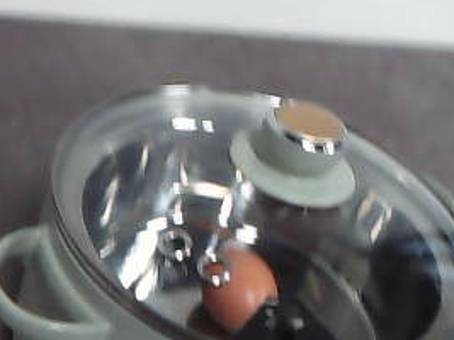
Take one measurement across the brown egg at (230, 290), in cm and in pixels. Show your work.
Physical size: about 4.5 cm
Edges: (207, 312), (264, 261)
Size in pixels = sqrt((264 - 207)^2 + (312 - 261)^2) = 76 px
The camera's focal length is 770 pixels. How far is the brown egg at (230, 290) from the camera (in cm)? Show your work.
Depth = focal length * physical size / size in pixels = 770 * 4.5 / 76 = 45.6 cm
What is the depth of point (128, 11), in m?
0.88
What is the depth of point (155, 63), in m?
0.82
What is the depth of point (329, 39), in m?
1.02
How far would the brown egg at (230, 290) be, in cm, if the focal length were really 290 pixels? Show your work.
Depth = focal length * physical size / size in pixels = 290 * 4.5 / 76 = 17.2 cm
